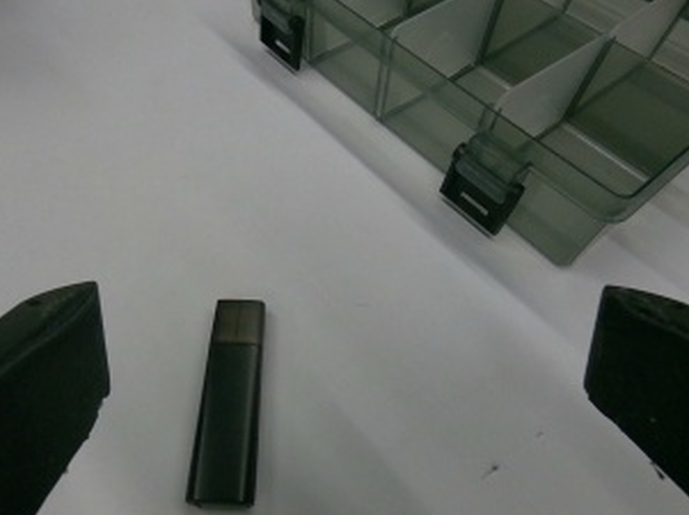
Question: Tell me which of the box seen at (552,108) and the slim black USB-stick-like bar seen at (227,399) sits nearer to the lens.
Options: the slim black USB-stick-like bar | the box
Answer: the slim black USB-stick-like bar

